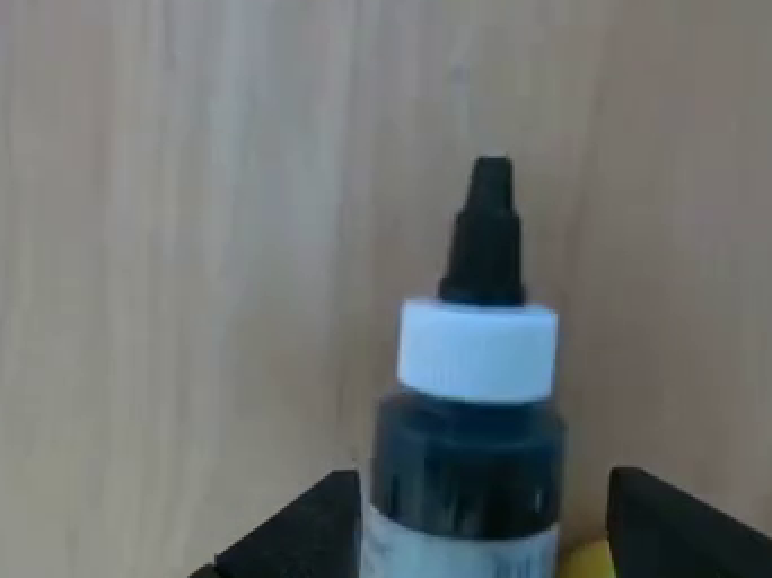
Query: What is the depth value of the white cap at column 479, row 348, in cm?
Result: 11.7 cm
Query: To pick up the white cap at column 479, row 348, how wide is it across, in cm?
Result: 1.6 cm
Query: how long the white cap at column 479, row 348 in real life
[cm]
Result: 2.6 cm
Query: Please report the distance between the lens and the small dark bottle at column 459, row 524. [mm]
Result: 121 mm
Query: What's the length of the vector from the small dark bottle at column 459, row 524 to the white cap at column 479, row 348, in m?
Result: 0.029 m
